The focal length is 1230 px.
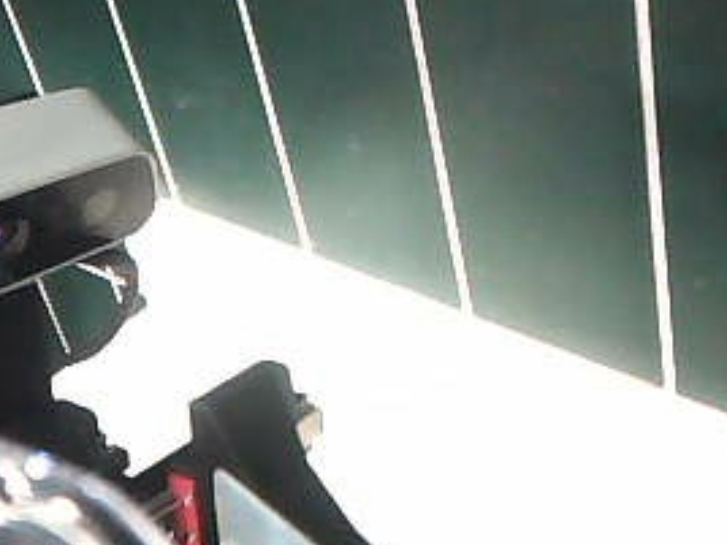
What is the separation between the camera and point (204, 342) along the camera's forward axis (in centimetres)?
52.8

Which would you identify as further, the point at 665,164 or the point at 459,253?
the point at 459,253

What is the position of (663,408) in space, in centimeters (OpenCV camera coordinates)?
(9.0, 4.1, 37.0)

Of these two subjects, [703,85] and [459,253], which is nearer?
[703,85]

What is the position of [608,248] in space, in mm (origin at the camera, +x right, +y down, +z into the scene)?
(71, -7, 353)

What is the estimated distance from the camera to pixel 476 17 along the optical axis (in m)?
0.340

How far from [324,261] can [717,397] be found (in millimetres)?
162

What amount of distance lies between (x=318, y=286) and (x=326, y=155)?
6.4 centimetres

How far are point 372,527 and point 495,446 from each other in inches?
2.00

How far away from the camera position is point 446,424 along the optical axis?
0.446 meters

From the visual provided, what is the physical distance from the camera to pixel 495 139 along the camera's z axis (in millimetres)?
361

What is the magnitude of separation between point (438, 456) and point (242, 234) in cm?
11.8

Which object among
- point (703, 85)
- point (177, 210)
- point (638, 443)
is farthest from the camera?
point (177, 210)

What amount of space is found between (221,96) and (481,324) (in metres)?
0.126

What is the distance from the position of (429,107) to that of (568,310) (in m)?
0.076

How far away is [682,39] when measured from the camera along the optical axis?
297 millimetres

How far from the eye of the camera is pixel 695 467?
14.23 inches

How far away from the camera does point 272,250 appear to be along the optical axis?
18.82 inches

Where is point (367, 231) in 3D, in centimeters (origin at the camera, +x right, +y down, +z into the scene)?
(0.1, -1.4, 43.0)

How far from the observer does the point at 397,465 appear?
1.482 feet

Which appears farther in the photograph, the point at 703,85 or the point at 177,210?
the point at 177,210

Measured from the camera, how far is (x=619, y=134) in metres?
0.327

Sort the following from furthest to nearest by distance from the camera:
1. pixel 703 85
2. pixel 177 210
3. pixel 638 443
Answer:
pixel 177 210
pixel 638 443
pixel 703 85
